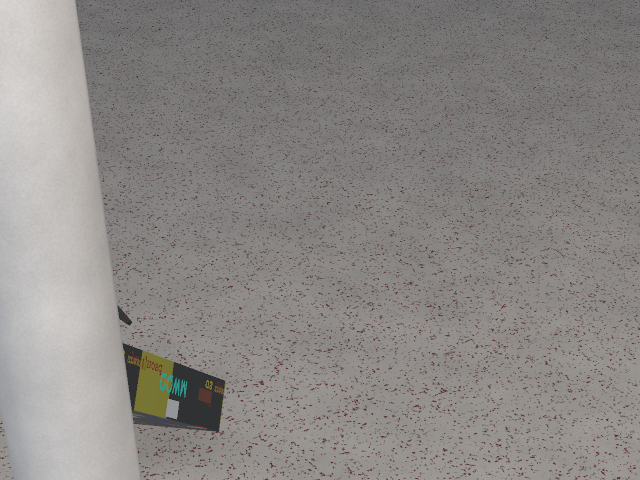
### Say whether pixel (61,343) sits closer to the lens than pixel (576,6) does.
Yes

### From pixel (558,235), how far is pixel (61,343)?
About 0.90 metres

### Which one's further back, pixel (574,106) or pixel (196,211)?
Pixel (574,106)

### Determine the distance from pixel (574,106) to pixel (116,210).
About 0.67 metres

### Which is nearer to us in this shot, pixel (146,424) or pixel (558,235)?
Pixel (146,424)

